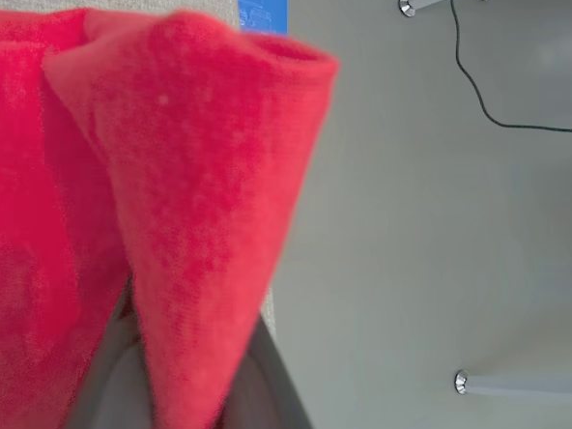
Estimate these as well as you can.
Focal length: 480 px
What's the distance from my viewpoint to pixel x=511, y=177?
a) 0.122 m
b) 0.262 m
c) 0.560 m
d) 1.198 m
d) 1.198 m
From where the camera stands, is pixel x=327, y=315 or pixel x=472, y=427 closer?
a) pixel x=327, y=315
b) pixel x=472, y=427
a) pixel x=327, y=315
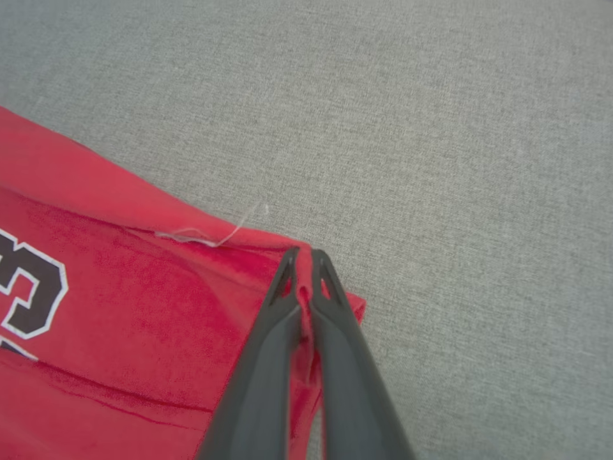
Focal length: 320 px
What's the distance from my viewpoint to pixel x=458, y=259?
a) 0.083 m
b) 0.614 m
c) 0.162 m
d) 0.316 m
c) 0.162 m
